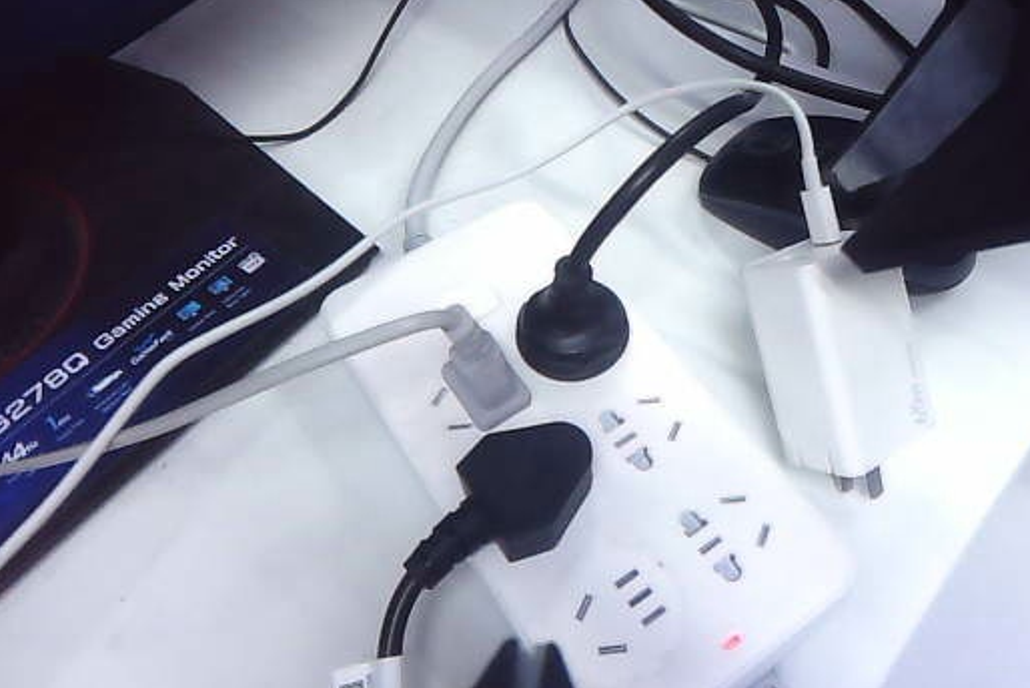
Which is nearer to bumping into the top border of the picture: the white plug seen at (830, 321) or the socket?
The white plug
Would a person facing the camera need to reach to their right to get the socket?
No
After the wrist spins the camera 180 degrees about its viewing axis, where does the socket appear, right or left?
Left
